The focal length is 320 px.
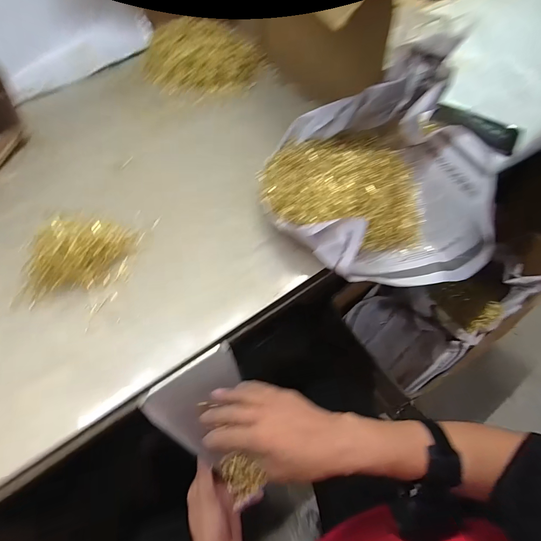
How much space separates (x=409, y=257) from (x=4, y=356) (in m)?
0.551

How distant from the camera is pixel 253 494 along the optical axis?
0.415m

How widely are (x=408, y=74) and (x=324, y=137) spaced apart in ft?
0.486

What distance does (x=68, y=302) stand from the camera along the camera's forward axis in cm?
42.8

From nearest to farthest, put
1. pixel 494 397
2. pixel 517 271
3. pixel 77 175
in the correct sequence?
pixel 77 175 → pixel 517 271 → pixel 494 397

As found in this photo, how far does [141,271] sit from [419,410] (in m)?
1.086

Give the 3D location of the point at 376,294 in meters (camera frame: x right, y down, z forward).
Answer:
(0.323, 0.073, 0.965)

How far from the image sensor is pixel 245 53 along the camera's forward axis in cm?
69.8

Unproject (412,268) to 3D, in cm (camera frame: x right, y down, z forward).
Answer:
(20.1, -0.3, 44.8)

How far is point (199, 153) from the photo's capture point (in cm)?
57.7

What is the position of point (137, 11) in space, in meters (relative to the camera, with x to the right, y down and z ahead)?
(-0.314, -0.612, 0.748)

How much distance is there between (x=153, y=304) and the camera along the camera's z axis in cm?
43.2

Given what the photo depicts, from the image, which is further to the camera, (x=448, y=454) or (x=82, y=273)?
(x=82, y=273)

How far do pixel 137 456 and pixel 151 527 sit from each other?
0.117m

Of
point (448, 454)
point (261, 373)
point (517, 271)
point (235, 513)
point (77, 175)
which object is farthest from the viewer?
point (517, 271)

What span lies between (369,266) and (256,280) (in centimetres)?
16.3

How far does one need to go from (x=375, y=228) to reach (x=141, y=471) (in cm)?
57.8

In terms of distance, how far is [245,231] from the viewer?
0.468 metres

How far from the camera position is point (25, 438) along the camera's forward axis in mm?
349

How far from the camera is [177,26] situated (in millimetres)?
705

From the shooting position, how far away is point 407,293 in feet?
3.166

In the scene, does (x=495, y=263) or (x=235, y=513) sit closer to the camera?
(x=235, y=513)

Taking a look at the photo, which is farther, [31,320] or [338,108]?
[338,108]
